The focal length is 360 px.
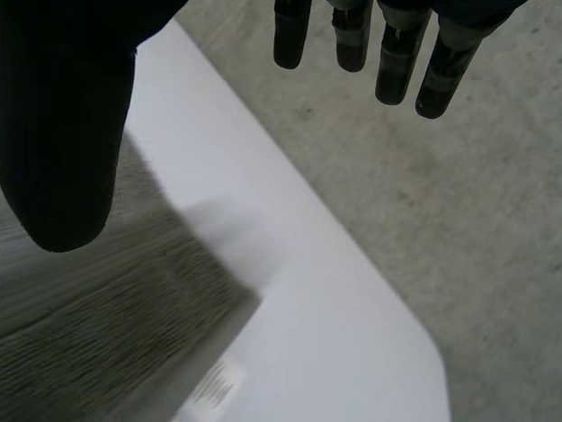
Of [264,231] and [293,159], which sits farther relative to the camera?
[293,159]

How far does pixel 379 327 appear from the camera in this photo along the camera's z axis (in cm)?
46.5

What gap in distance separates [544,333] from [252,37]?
2.097ft

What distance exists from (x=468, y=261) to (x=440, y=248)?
4.3 centimetres

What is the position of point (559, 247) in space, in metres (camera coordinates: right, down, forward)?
(0.387, 0.051, 0.490)

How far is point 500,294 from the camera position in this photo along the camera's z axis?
530 millimetres

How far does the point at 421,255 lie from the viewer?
0.56 metres

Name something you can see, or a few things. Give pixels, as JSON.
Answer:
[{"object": "white label", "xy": [218, 388]}]

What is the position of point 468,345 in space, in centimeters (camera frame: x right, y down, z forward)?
(29.8, 21.3, 56.3)

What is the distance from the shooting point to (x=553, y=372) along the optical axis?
52.8 cm

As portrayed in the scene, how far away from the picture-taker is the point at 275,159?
0.55 metres

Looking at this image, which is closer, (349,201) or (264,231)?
(264,231)

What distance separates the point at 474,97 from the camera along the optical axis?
48.8 cm

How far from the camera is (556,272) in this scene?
0.50 meters

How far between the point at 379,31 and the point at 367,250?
13.17 inches

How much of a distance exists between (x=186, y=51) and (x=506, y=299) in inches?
24.47

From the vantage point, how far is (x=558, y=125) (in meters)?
0.46
